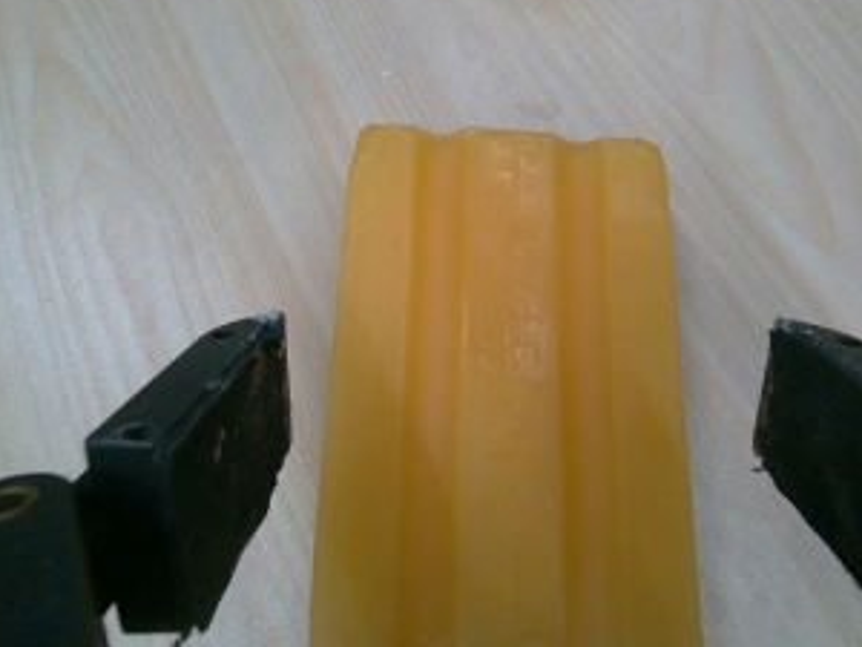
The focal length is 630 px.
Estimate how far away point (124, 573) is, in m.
0.064
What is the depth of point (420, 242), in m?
0.132
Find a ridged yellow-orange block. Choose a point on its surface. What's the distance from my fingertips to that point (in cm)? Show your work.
Where the fingertips would meet: at (511, 338), depth ≈ 11.2 cm
Ridged yellow-orange block: at (507, 536), depth ≈ 11.6 cm
Ahead = object depth − fingertip depth = 11.6 − 11.2 = 0.4 cm
Right of the fingertips ≈ 0.0 cm
Down from the fingertips ≈ 3.7 cm
Straight-line distance = √(ahead² + right² + down²) = √(0.4² + 0.0² + 3.7²) = 3.7 cm
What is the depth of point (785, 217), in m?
0.170
